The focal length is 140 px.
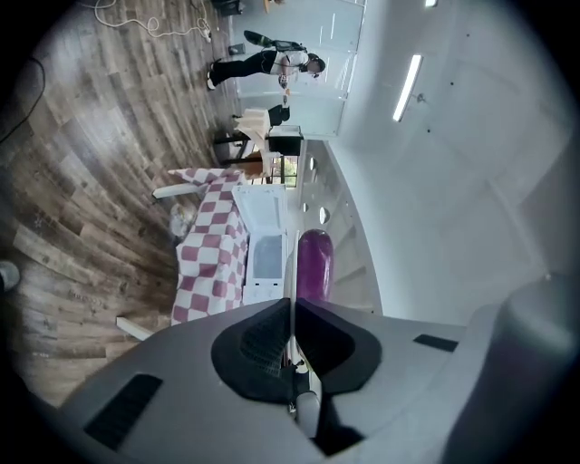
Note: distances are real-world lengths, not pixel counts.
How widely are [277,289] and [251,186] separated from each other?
529 mm

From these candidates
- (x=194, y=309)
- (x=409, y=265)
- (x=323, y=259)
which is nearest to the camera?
(x=323, y=259)

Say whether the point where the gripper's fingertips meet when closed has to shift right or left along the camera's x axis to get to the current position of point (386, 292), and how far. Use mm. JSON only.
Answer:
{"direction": "right", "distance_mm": 1205}

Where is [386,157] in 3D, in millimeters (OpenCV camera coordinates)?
(2471, -1915, 2853)

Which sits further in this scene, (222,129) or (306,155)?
(306,155)

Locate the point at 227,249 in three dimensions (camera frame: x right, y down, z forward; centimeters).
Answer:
(-26.9, 7.9, 55.4)

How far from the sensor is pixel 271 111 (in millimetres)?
2019

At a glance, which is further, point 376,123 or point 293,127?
point 376,123

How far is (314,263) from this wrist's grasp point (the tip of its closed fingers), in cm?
3.8

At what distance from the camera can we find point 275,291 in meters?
0.681

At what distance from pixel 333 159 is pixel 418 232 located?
2.317m

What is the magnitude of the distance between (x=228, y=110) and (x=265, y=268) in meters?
2.778

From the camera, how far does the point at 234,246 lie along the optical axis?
621mm

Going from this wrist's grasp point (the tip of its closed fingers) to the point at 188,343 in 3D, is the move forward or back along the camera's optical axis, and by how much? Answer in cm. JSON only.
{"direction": "back", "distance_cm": 6.4}

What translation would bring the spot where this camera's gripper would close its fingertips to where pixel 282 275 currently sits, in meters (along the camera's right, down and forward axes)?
(-0.056, 0.196, 0.645)

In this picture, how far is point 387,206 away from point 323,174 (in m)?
3.509

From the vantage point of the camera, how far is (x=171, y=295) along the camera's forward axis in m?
0.882

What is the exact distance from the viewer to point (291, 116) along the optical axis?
2657mm

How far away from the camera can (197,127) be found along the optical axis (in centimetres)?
114.3

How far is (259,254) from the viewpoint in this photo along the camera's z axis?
822 millimetres

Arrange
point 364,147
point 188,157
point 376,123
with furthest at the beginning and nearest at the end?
1. point 364,147
2. point 376,123
3. point 188,157

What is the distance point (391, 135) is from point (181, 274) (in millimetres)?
4338

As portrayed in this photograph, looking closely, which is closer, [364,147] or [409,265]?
[409,265]

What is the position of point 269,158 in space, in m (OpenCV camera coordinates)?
(-0.283, -0.986, 1.702)

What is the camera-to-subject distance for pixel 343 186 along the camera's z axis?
8.365ft

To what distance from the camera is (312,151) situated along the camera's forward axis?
456.4 centimetres

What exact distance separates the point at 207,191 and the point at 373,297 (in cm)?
209.0
